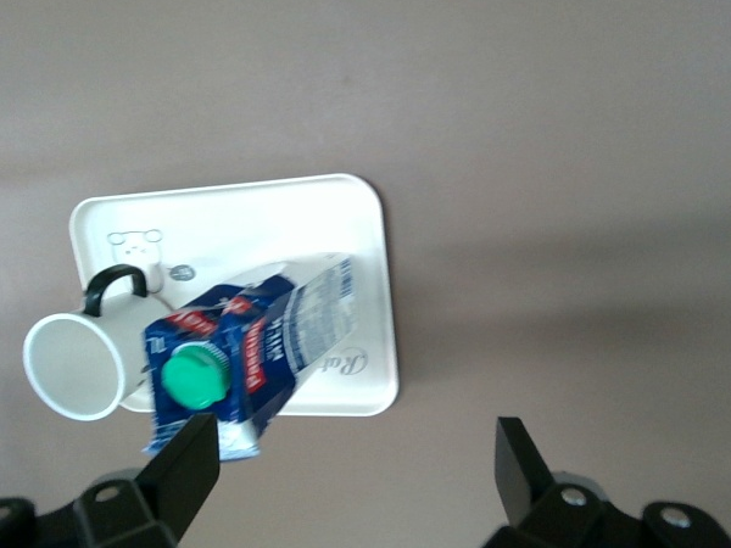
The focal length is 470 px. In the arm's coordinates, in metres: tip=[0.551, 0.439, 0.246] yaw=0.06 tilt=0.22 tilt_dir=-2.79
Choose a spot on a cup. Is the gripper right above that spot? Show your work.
Cup: pixel (85, 356)
Where the gripper would land: (437, 276)
Gap right in the picture ≈ -0.326 m
Gap up in the picture ≈ -0.078 m
Picture right, in the arm's axes = (cos(yaw), sin(yaw)) = (cos(0.06), sin(0.06)) = (0.998, 0.060)
Picture up, in the arm's axes = (-sin(yaw), cos(yaw)) = (-0.060, 0.998)
Move = gap right * picture right + gap up * picture up = -0.326 * (0.998, 0.060) + (-0.078) * (-0.060, 0.998) = (-0.321, -0.097) m
New position = tip + move = (0.551, 0.439) + (-0.321, -0.097) = (0.230, 0.342) m
Length of the move = sqrt((-0.321)^2 + (-0.097)^2) = 0.335 m
Lined up (within 0.02 m)? 0.335 >= 0.02, so no
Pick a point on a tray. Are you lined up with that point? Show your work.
Tray: pixel (193, 238)
Where the gripper would land: (437, 276)
Gap right in the picture ≈ -0.228 m
Gap up in the picture ≈ 0.030 m
Picture right, in the arm's axes = (cos(yaw), sin(yaw)) = (cos(0.06), sin(0.06)) = (0.998, 0.060)
Picture up, in the arm's axes = (-sin(yaw), cos(yaw)) = (-0.060, 0.998)
Move = gap right * picture right + gap up * picture up = -0.228 * (0.998, 0.060) + 0.030 * (-0.060, 0.998) = (-0.229, 0.016) m
New position = tip + move = (0.551, 0.439) + (-0.229, 0.016) = (0.322, 0.455) m
Length of the move = sqrt((-0.229)^2 + 0.016^2) = 0.230 m
Lined up (within 0.02 m)? 0.230 >= 0.02, so no
